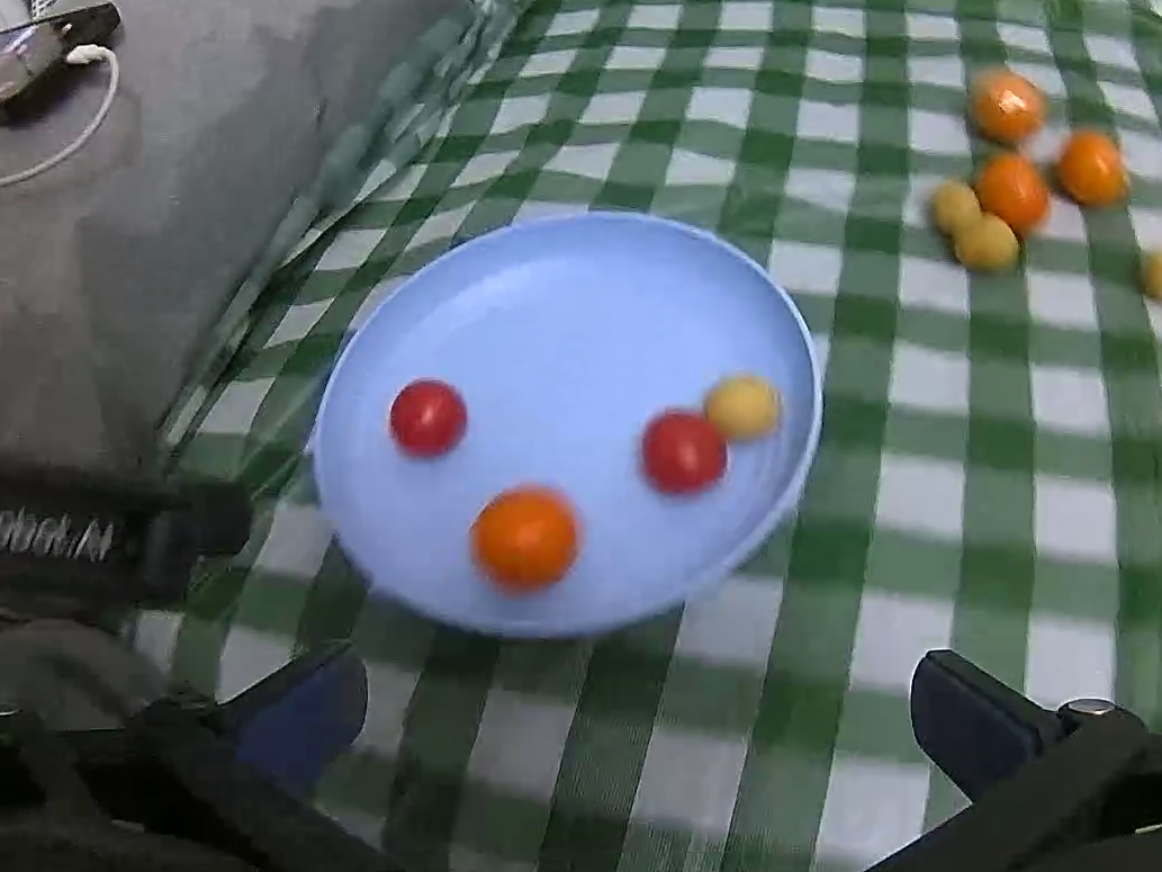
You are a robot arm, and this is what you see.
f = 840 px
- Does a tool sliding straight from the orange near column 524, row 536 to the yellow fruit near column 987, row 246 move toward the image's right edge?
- yes
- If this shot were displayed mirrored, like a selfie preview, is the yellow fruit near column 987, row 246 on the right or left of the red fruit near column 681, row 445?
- left
